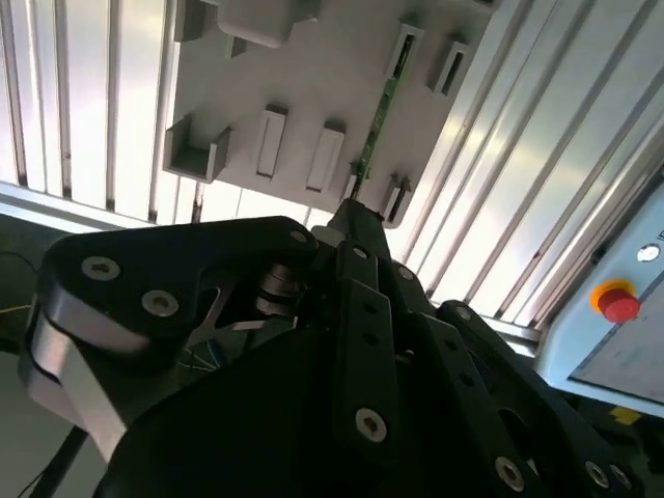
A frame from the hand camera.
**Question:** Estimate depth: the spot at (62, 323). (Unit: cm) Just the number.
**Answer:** 7.0

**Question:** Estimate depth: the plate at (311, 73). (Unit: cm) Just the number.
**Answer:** 30.4

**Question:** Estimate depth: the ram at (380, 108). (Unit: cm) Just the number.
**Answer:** 31.2

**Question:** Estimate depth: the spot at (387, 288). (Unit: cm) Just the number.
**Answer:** 12.6

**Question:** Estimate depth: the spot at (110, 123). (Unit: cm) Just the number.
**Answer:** 34.0

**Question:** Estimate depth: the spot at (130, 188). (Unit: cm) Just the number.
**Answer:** 36.9

